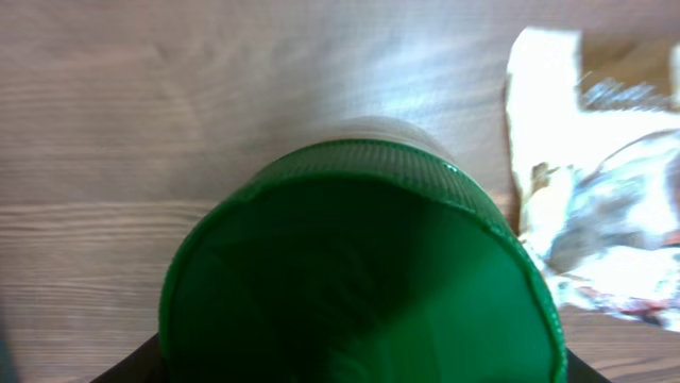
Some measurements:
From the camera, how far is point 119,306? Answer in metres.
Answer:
0.30 metres
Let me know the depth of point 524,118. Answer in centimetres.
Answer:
27 centimetres
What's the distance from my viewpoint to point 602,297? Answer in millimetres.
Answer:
267 millimetres
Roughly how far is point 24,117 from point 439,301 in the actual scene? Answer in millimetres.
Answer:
352 millimetres
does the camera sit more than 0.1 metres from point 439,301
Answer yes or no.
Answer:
no
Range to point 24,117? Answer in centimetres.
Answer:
27 centimetres
